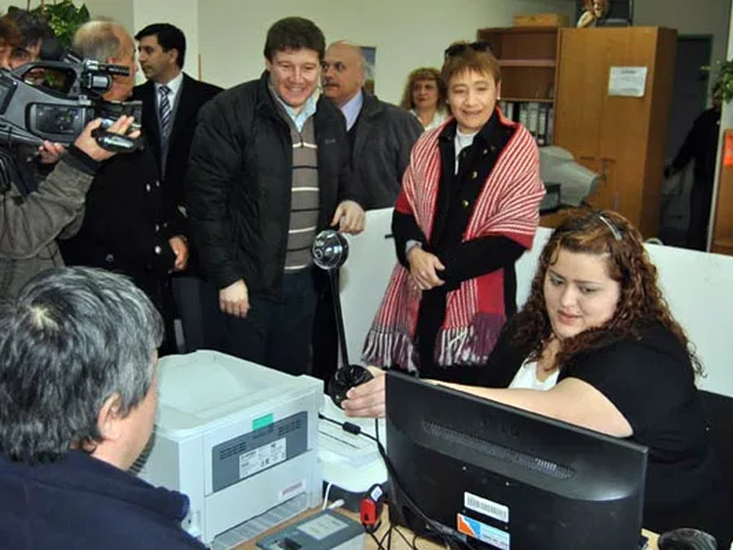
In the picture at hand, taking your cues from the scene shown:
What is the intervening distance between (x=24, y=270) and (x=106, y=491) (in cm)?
131

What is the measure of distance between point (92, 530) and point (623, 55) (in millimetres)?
6230

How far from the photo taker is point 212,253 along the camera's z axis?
2684 millimetres

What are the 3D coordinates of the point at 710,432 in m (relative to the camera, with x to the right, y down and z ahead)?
(0.72, 0.33, 1.80)

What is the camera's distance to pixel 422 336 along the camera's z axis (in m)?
2.67

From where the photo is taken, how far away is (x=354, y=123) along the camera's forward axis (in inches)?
141

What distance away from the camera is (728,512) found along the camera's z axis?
1.72 meters

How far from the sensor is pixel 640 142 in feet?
21.1

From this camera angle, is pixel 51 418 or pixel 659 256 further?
pixel 659 256

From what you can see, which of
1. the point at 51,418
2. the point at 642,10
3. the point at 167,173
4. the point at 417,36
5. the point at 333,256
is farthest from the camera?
the point at 642,10

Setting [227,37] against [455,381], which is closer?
[455,381]

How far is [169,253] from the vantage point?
279 cm

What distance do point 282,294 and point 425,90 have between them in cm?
211

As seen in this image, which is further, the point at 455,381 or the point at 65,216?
the point at 455,381

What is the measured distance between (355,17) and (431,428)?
508 cm

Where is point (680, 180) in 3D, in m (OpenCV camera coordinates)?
(2.80, -0.84, 7.67)

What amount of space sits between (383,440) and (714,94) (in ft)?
14.3

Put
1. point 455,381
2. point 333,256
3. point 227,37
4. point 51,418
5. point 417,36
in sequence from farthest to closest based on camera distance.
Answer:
point 417,36 > point 227,37 > point 455,381 > point 333,256 > point 51,418

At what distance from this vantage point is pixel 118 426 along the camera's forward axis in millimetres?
1097

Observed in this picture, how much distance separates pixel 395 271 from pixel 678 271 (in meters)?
0.91

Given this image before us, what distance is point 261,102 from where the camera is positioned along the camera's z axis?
269cm

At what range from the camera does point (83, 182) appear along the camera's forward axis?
216cm

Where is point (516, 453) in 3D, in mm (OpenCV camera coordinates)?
(214, 254, 1229)
